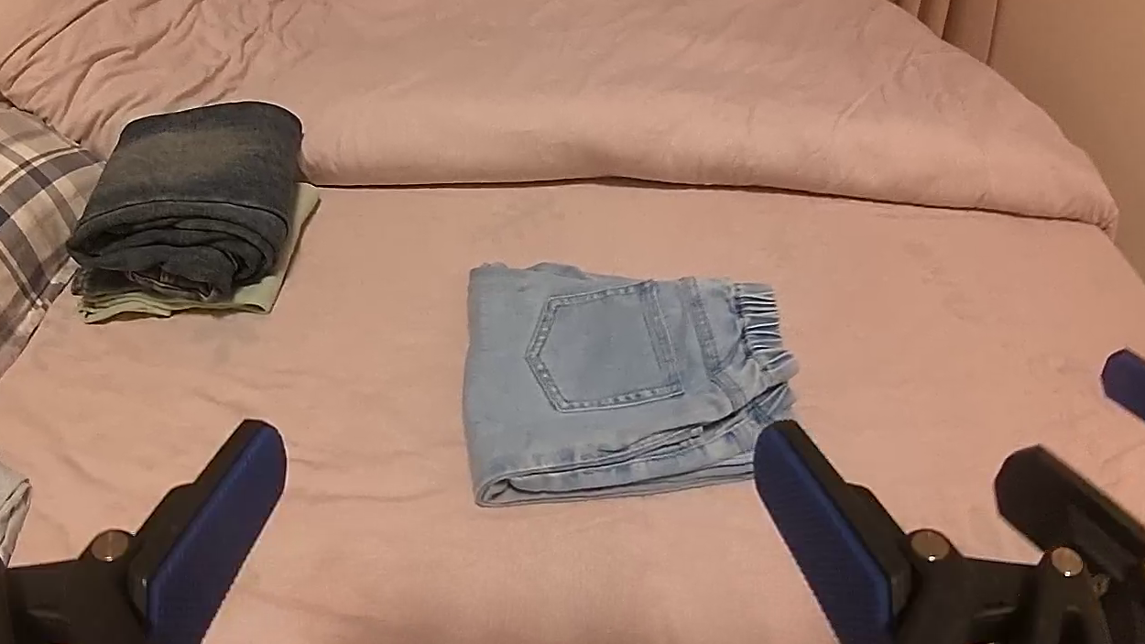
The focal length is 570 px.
Should a rope on the dark garment at pixel 191,201 be pulled leftwards to centre it in the frame?
A. yes B. no
B.
To centre the dark garment at pixel 191,201 in view, should the wrist camera pan right or left?
A. right B. left
B.
